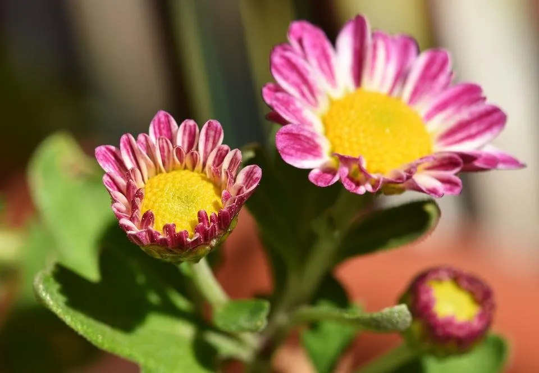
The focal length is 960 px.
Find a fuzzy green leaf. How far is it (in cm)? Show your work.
Pixel: (70, 201)
Edge pixels: (53, 135), (91, 280)
Apparent size = √((91 − 53)² + (280 − 135)²) = 150 px
Actual size ≈ 2.6 cm
Depth = focal length × actual size ÷ apparent size = 960 × 2.6 ÷ 150 = 16.6 cm
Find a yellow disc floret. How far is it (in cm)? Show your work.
Pixel: (377, 131)
Edge pixels: (326, 114), (432, 149)
Apparent size = √((432 − 326)² + (149 − 114)²) = 112 px
Actual size ≈ 1.5 cm
Depth = focal length × actual size ÷ apparent size = 960 × 1.5 ÷ 112 = 12.9 cm
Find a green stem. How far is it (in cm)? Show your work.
Pixel: (214, 293)
Edge pixels: (189, 262), (254, 348)
Apparent size = √((254 − 189)² + (348 − 262)²) = 108 px
Actual size ≈ 1.6 cm
Depth = focal length × actual size ÷ apparent size = 960 × 1.6 ÷ 108 = 14.2 cm
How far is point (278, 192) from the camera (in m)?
0.14
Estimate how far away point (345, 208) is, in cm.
13.4
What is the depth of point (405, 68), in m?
0.14
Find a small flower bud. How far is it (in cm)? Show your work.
Pixel: (448, 310)
Edge pixels: (407, 340), (487, 285)
Apparent size = √((487 − 407)² + (340 − 285)²) = 97 px
Actual size ≈ 1.4 cm
Depth = focal length × actual size ÷ apparent size = 960 × 1.4 ÷ 97 = 13.9 cm
